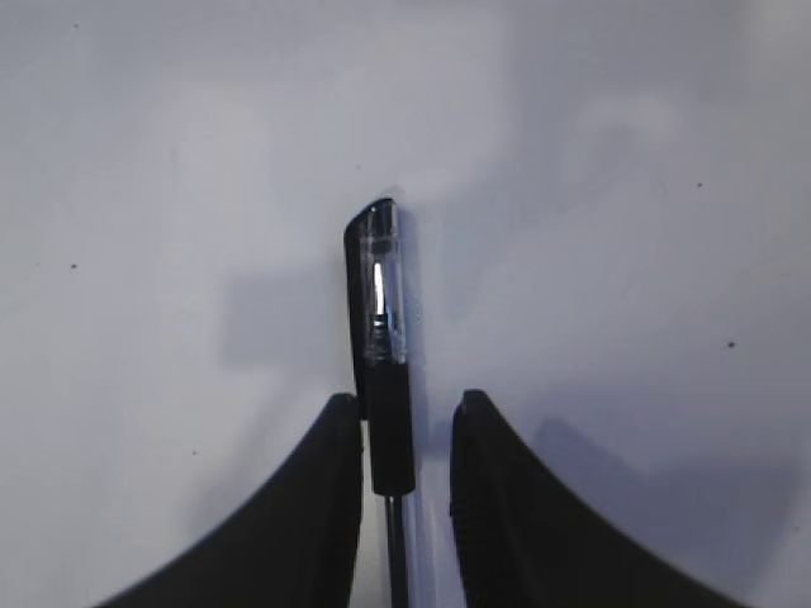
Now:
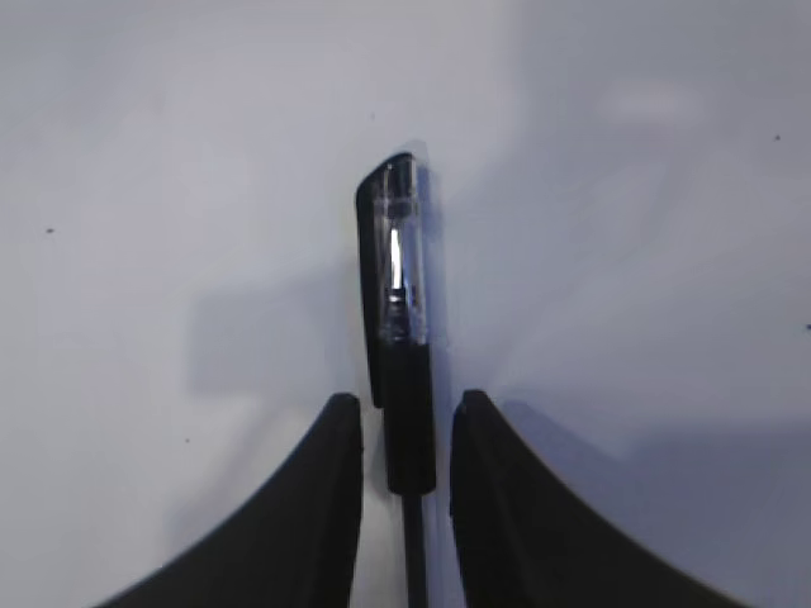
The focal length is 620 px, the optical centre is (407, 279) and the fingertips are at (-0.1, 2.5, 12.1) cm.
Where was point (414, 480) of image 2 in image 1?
[396, 482]
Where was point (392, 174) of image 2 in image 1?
[375, 215]
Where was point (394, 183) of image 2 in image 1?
[377, 223]
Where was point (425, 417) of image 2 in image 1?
[405, 427]
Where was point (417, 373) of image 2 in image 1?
[398, 387]
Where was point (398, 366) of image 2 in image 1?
[381, 382]
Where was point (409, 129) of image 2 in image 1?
[390, 175]
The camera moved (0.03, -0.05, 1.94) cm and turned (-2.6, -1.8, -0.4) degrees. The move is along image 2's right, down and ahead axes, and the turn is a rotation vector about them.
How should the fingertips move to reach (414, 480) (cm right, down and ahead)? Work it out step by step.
In image 1: (396, 482)
Lens distortion: small
Without the rotation = (396, 482) rotated by (2.6, 1.8, 0.4) degrees = (414, 451)
Parallax in y = 451 - 480 = -29 px
Pixels from centre = 451 - 279 = 172 px
Depth = (focal length * move down - pixels from centre * move ahead) / parallax = (620 * (-0.05) - 172 * 1.94) / (-29) = (-31 - 333.68) / (-29) = -364.68 / (-29) = 12.6 cm
Right of the camera = (x - centre x) * depth / focal length = (414 - 407) * 12.6 / 620 = 0.1 cm
Down from the camera = (y - centre y) * depth / focal length = (480 - 279) * 12.6 / 620 = 4.1 cm
From the fingertips = (right, down, depth) - fingertips = (0.1, 4.1, 12.6) - (-0.1, 2.5, 12.1) = (0.2, 1.6, 0.5) cm
Between the fingers? maybe
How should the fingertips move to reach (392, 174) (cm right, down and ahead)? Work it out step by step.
In image 1: (375, 215)
Lens distortion: small
Without the rotation = (375, 215) rotated by (2.6, 1.8, 0.4) degrees = (395, 186)
Parallax in y = 186 - 174 = 12 px
Pixels from centre = 186 - 279 = -93 px
Depth = (focal length * move down - pixels from centre * move ahead) / parallax = (620 * (-0.05) - (-93) * 1.94) / 12 = (-31 - (-180.42)) / 12 = 149.42 / 12 = 12.5 cm
Right of the camera = (x - centre x) * depth / focal length = (392 - 407) * 12.5 / 620 = -0.3 cm
Down from the camera = (y - centre y) * depth / focal length = (174 - 279) * 12.5 / 620 = -2.1 cm
From the fingertips = (right, down, depth) - fingertips = (-0.3, -2.1, 12.5) - (-0.1, 2.5, 12.1) = (-0.2, -4.6, 0.4) cm
Between the fingers? no
